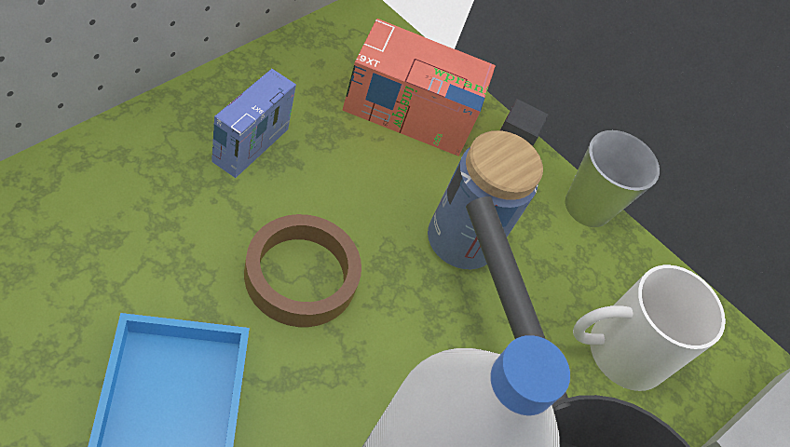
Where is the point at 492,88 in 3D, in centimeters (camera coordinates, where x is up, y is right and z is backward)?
(22.8, 16.5, -129.5)

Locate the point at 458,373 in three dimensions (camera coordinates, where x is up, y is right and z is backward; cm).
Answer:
(-7.0, 3.0, -35.7)

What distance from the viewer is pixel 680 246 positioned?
1186 mm

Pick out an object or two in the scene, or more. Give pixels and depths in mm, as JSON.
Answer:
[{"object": "cup", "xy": [619, 164], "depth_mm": 777}, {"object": "box", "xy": [417, 87], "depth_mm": 737}]

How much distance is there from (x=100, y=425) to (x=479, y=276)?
0.35 m

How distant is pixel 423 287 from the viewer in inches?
27.49

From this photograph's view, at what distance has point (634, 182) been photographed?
2.512 ft

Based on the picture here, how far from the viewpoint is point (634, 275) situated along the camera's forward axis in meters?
0.76

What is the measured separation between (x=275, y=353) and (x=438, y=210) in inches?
7.63

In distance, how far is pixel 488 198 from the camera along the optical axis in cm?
61.0

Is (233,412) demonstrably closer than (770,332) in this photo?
Yes

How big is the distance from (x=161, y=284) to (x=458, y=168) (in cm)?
26.8

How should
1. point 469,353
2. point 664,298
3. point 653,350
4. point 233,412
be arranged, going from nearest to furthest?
point 469,353 < point 233,412 < point 653,350 < point 664,298

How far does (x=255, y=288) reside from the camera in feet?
2.07

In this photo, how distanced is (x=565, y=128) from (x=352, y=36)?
493mm

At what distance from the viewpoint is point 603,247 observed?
77.3 cm

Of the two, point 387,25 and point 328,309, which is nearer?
point 328,309

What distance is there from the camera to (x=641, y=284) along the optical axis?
0.64m
